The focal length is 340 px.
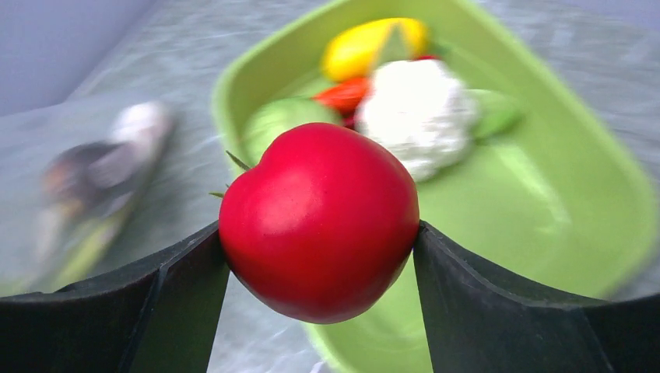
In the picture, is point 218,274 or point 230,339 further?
point 230,339

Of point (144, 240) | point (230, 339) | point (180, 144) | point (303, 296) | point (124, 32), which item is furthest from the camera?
point (124, 32)

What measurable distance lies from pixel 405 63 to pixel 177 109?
0.320 metres

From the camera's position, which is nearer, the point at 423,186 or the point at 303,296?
the point at 303,296

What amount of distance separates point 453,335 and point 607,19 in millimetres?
467

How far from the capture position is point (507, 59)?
0.318 meters

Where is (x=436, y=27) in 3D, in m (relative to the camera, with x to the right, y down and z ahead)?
(0.115, -0.181, 0.386)

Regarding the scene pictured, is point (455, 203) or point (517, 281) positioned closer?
point (517, 281)

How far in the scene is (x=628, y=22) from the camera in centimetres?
38.0

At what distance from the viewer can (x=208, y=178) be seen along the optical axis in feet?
1.350

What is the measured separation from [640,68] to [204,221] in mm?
508

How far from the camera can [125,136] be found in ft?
1.391

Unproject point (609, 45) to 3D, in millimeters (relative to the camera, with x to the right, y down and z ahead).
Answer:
(307, -156, 374)

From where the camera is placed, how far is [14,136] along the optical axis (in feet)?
1.675

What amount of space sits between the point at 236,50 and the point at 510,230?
1.374ft

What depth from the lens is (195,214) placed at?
39.7cm

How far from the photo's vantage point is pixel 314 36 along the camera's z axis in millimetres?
379

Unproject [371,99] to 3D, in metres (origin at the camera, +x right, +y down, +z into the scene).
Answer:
(0.034, -0.081, 0.321)

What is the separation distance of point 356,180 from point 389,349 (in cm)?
22.8

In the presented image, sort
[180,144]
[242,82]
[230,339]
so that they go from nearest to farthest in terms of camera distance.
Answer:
[230,339], [242,82], [180,144]

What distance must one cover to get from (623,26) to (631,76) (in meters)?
0.068

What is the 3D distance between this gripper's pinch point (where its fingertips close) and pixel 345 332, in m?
0.169

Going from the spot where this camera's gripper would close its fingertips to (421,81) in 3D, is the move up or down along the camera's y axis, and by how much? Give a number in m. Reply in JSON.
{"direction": "up", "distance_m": 0.110}

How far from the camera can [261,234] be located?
0.112 m

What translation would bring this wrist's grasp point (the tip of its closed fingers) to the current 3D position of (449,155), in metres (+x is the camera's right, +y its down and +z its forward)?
(0.110, -0.046, 0.162)

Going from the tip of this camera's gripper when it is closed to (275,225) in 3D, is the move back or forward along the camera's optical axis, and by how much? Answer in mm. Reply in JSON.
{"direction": "back", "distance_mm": 38}

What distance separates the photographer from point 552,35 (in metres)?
0.392
